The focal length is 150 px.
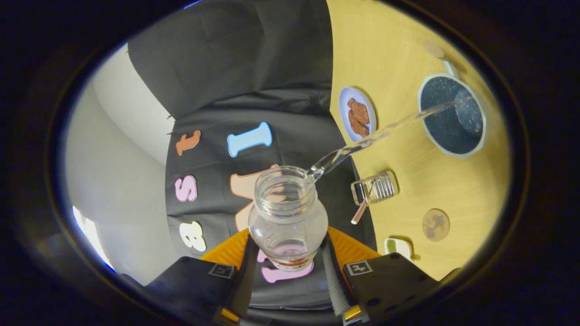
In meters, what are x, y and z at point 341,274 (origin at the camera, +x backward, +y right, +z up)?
(-0.061, 0.029, -0.074)

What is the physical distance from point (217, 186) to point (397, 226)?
2.805 feet

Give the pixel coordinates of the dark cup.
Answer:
[452, 115]

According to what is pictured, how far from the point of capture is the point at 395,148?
0.280 m

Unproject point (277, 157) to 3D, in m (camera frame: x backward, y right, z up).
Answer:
(-0.769, -0.065, 0.034)

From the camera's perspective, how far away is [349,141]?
589mm

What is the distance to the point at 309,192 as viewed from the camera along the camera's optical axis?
0.306ft

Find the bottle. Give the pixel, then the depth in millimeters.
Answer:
[287,218], 91 millimeters

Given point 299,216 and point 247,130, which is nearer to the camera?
point 299,216

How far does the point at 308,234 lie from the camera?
0.321 ft

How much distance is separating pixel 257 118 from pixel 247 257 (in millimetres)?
899

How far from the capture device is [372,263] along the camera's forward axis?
60 millimetres

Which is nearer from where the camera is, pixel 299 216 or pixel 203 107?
pixel 299 216

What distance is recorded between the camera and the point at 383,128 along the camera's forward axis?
305 millimetres

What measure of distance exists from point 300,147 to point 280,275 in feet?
2.548

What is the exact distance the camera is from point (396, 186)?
28.7 centimetres

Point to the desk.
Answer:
(436, 181)

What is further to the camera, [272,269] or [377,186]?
[272,269]

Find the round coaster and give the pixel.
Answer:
(436, 224)

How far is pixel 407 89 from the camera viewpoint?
0.171m

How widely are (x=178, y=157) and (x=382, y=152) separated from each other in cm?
125.4
